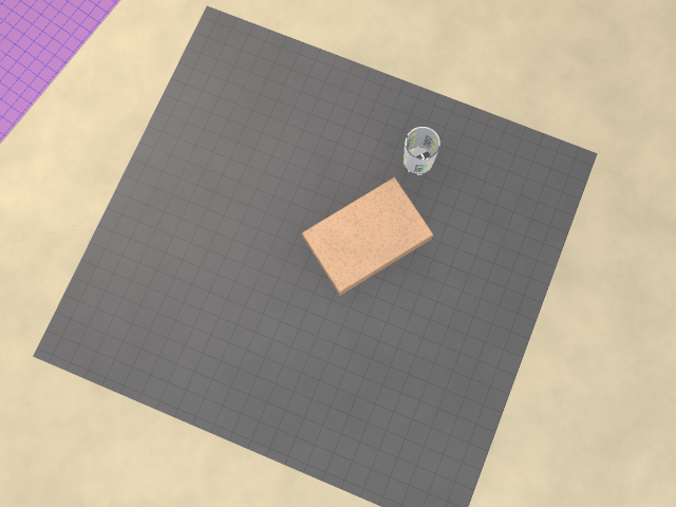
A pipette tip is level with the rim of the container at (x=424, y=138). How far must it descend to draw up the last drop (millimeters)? 46
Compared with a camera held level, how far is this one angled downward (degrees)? 77
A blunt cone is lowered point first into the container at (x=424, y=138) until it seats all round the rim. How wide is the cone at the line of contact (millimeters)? 30
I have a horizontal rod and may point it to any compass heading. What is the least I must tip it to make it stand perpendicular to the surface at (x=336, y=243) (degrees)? 90
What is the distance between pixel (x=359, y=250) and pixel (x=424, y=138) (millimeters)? 123
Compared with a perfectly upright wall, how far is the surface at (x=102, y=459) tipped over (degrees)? 90
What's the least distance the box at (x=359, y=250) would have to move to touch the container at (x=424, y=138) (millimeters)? 17
